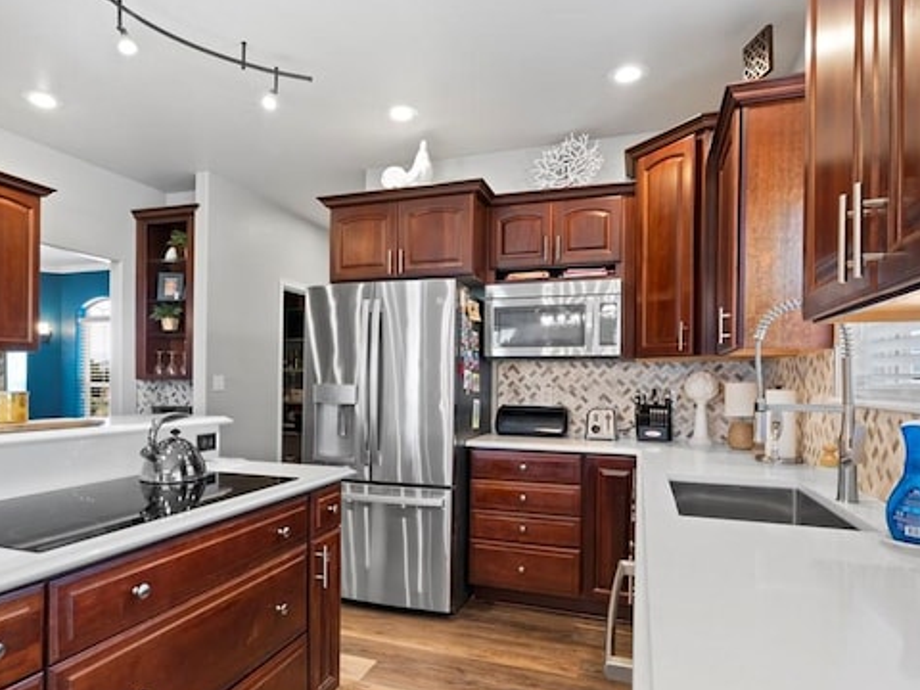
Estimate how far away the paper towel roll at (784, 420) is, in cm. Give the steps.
Edge pixels: (782, 389), (784, 461)
Actual size ≈ 30.7 cm
Apparent size = √((784 − 782)² + (461 − 389)²) = 72 px
Focal length ≈ 600 px
Depth = focal length × actual size / apparent size = 600 × 30.7 / 72 = 255.8 cm
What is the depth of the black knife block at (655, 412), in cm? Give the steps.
Edge pixels: (653, 388), (653, 441)
Actual size ≈ 31.7 cm
Apparent size = 441 − 388 = 53 px
Depth = focal length × actual size / apparent size = 600 × 31.7 / 53 = 358.9 cm
